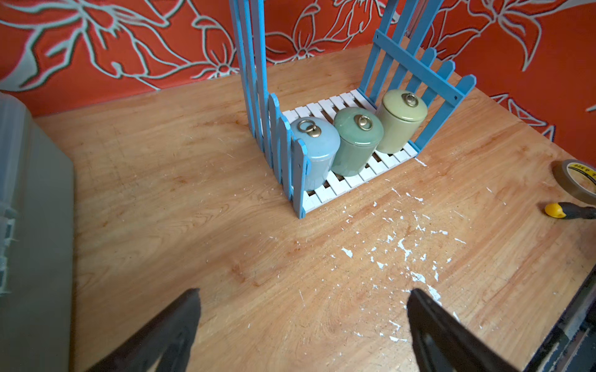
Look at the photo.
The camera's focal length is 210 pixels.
Measured against the claw, the olive canister at pixel (358, 127) lies right.
Measured from the camera, the olive canister at pixel (358, 127) is 31.0 cm away.
For pointing at the olive canister at pixel (358, 127), the required shift in the wrist image is up.
